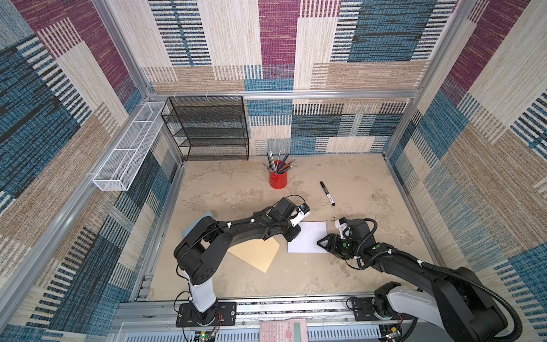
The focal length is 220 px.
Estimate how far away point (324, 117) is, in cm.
108.7
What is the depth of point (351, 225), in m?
0.719
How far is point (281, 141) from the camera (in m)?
1.190
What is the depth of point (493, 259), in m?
0.666
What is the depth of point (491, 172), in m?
0.658
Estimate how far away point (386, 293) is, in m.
0.652
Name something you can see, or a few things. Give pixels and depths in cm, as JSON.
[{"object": "red pen cup", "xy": [277, 180], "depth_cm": 103.6}, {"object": "black wire shelf rack", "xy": [203, 128], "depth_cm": 110.5}, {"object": "pink calculator", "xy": [281, 330], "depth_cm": 70.7}]
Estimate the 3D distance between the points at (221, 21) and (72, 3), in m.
0.412
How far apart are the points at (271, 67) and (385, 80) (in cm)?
49.4
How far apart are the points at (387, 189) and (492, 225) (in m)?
0.451
